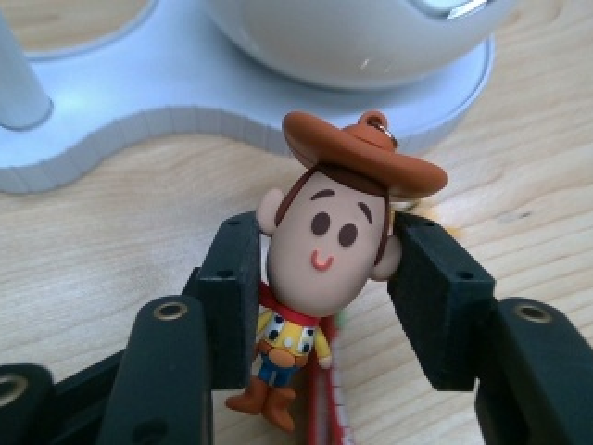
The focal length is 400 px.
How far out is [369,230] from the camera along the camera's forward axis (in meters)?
0.091

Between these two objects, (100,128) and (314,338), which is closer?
(314,338)

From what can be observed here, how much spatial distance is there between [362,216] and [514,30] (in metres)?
0.215

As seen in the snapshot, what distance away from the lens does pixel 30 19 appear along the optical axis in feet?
0.626

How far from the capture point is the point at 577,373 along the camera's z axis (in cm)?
5.4

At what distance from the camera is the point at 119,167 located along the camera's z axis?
15.9cm

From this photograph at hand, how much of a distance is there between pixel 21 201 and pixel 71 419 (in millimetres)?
118

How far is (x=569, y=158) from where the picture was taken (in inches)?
7.63

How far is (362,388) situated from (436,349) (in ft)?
0.206

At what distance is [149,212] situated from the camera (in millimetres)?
152

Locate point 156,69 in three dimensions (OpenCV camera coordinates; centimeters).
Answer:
(-5.9, -6.5, 16.8)

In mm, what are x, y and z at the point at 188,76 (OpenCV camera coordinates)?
(-46, -61, 168)

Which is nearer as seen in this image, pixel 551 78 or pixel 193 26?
pixel 193 26

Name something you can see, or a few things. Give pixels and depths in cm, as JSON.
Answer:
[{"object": "small cowboy figurine", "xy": [321, 241], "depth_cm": 8.8}]

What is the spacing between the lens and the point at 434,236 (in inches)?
3.58

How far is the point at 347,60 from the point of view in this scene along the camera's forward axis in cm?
12.9

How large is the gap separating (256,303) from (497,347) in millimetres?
49

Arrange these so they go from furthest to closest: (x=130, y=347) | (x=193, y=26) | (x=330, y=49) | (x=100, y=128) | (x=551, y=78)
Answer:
1. (x=551, y=78)
2. (x=193, y=26)
3. (x=100, y=128)
4. (x=330, y=49)
5. (x=130, y=347)
